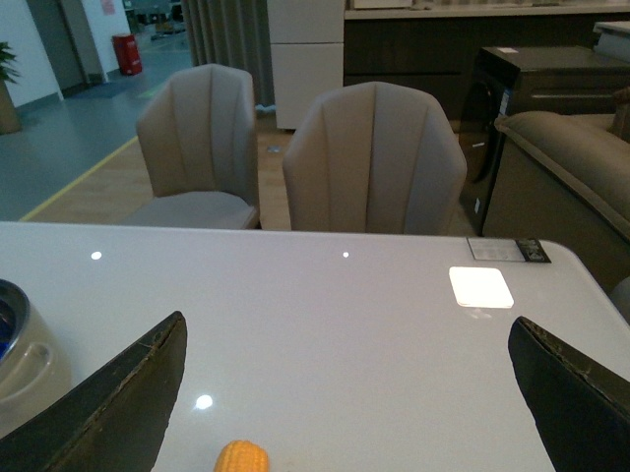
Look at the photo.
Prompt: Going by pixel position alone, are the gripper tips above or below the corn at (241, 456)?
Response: Above

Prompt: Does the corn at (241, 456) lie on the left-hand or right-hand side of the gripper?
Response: Left

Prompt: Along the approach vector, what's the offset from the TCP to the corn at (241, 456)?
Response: Approximately 5.2in

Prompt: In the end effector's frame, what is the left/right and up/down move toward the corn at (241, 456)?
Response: Left 3.0in; down 11.0in

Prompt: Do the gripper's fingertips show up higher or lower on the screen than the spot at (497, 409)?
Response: Higher

